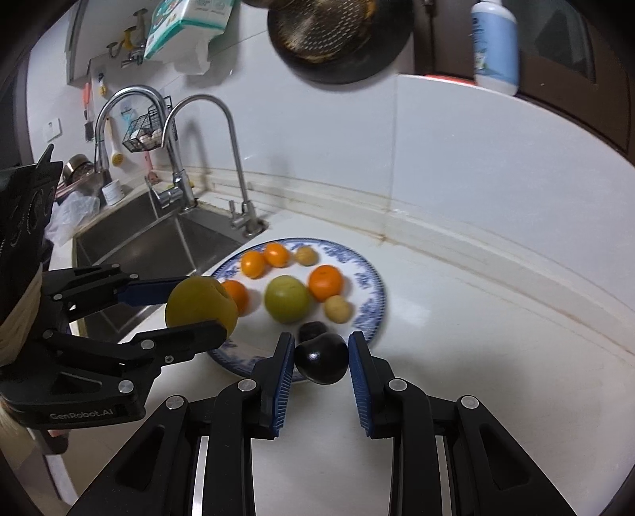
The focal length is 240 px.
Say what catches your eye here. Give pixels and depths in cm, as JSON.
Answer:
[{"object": "dark plum", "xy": [322, 357], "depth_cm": 11.1}]

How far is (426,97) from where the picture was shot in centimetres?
21.8

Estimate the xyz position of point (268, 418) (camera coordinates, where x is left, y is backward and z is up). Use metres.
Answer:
(0.017, -0.067, -0.046)

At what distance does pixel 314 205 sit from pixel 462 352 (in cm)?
32.7

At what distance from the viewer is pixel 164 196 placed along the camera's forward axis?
0.482 metres

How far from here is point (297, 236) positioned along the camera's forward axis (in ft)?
1.275

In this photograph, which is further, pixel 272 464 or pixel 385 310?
pixel 385 310

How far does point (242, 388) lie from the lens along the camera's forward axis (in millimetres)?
76

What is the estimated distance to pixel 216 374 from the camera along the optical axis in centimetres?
20.9

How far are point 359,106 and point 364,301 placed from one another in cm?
25.9

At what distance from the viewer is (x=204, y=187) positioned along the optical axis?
0.606 m

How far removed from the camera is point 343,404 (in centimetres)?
18.7

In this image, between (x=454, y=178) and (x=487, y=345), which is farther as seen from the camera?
(x=454, y=178)

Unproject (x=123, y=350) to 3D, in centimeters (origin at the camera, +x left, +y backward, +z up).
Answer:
(9.3, -8.3, -3.6)

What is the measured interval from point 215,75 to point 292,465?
650mm

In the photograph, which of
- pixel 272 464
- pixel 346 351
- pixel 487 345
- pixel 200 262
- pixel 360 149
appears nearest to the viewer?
pixel 346 351

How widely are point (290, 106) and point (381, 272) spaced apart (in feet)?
0.995

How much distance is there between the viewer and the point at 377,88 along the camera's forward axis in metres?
0.245
